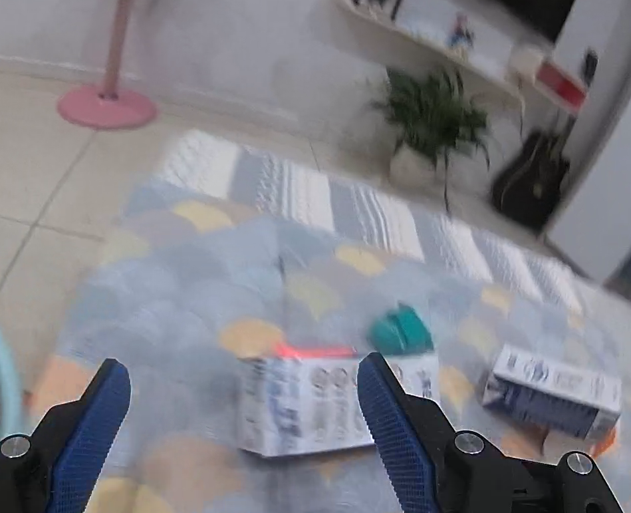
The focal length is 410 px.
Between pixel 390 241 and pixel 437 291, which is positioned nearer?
pixel 437 291

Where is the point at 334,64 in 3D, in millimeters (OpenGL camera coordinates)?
(97, 764, -1514)

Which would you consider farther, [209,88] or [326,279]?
[209,88]

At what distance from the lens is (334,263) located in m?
0.390

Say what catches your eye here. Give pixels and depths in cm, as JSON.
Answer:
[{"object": "potted plant", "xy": [436, 120], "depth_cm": 140.1}, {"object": "white printed carton", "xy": [300, 412], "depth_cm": 20.4}, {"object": "guitar case", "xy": [529, 186], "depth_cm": 188.0}, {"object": "blue-and-white box", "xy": [552, 399], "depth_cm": 29.1}, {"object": "pink coat stand", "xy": [114, 86], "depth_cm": 122.4}]

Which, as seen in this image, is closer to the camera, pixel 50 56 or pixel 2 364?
pixel 2 364

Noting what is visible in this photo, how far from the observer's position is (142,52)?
135.0 centimetres

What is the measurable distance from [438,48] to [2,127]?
1583 mm

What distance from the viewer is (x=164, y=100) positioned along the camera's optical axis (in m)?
1.472

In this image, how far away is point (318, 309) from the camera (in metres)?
0.333

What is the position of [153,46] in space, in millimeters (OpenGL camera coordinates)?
(-596, 819, -1344)

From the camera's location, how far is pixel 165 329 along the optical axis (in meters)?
0.258

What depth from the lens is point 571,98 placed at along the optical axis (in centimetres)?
157.4

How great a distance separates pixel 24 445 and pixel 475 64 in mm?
1817

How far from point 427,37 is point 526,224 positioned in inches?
43.78

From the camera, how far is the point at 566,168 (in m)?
1.834

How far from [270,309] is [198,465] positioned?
138 mm

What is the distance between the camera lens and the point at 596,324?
0.566 metres
